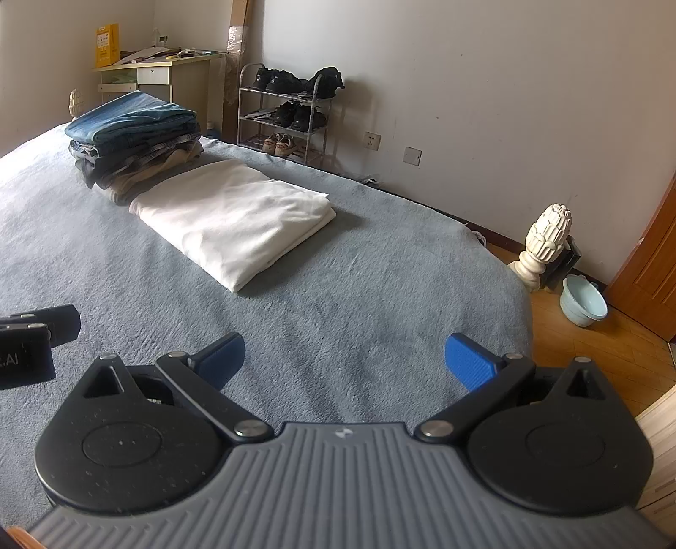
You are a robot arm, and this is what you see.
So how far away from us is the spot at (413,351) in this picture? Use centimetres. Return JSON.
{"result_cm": 36}

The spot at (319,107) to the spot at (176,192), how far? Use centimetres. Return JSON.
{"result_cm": 121}

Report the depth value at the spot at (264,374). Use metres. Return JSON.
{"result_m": 0.32}

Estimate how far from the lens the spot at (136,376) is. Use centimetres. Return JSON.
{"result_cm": 7}

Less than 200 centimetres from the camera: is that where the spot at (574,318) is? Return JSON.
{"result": true}

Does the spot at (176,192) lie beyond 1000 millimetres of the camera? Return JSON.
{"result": false}

